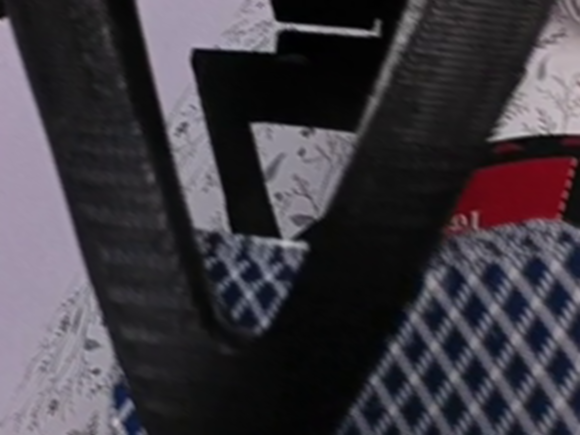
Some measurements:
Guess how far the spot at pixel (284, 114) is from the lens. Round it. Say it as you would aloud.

Sixteen centimetres

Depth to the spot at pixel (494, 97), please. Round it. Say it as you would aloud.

Five centimetres

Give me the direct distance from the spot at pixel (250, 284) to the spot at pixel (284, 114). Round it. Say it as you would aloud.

Ten centimetres

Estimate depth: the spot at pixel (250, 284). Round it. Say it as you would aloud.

Seven centimetres

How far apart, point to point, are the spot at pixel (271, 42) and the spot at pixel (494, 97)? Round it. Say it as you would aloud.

Sixty-three centimetres

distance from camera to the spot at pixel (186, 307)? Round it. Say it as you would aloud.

Five centimetres

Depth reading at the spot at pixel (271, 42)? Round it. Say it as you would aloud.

Sixty-six centimetres

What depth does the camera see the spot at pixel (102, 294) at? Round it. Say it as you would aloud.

Five centimetres

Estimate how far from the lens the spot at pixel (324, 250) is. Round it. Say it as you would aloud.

Five centimetres

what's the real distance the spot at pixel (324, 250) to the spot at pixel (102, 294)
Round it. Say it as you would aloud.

Two centimetres

